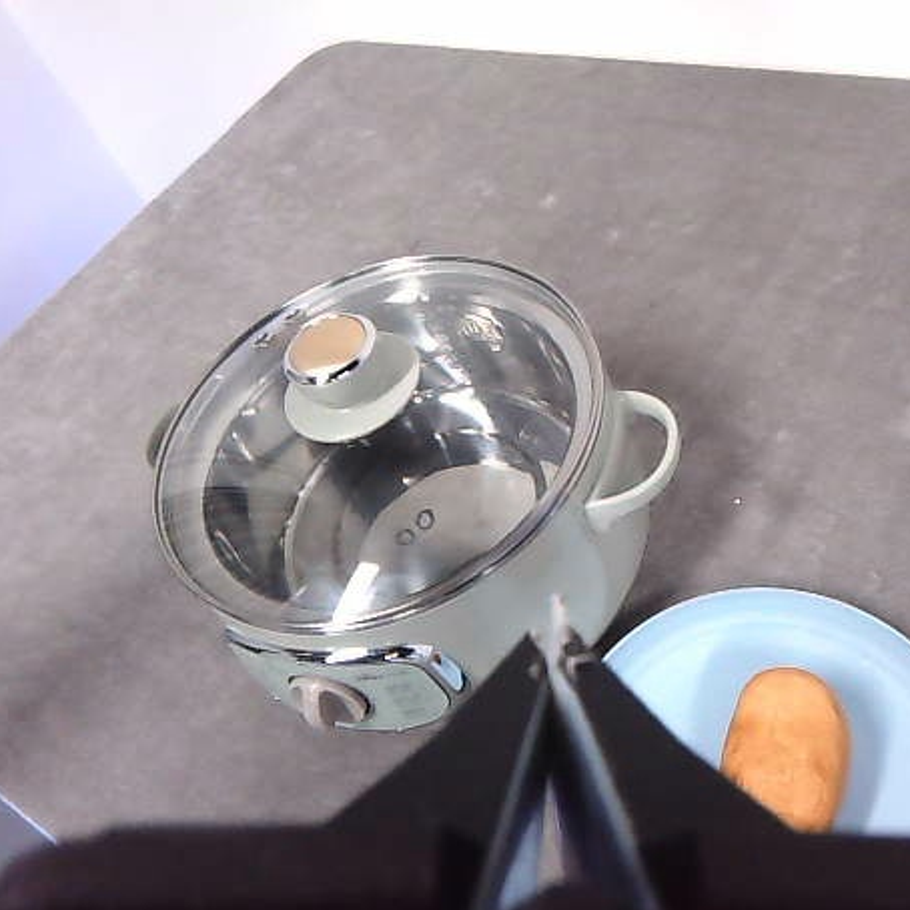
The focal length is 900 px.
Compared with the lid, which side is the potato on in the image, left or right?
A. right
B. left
A.
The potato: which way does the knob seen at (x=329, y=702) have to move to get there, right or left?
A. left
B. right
B.
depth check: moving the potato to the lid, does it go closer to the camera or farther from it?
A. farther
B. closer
A.
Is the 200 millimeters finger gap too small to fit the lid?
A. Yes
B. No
A.
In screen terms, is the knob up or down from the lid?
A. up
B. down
B.
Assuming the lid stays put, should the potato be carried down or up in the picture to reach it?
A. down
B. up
B.
